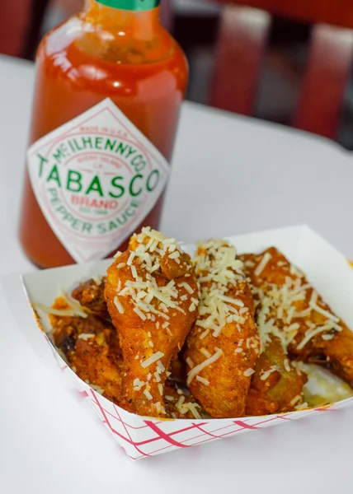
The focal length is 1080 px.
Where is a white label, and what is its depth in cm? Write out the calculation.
Location: (96, 179)
Endpoints: (81, 262), (110, 100)
Span in pixels = √((110 - 81)² + (262 - 100)²) = 165 px
Actual span ≈ 7.8 cm
Distance = focal length · actual span / span in pixels = 1080 · 7.8 / 165 = 51.1 cm
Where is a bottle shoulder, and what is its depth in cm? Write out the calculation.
Location: (108, 58)
Endpoints: (39, 51), (187, 66)
Span in pixels = √((187 - 39)² + (66 - 51)²) = 149 px
Actual span ≈ 6.8 cm
Distance = focal length · actual span / span in pixels = 1080 · 6.8 / 149 = 49.3 cm
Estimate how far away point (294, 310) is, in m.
0.498
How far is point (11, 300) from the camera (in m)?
0.520
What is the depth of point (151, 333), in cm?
43.9
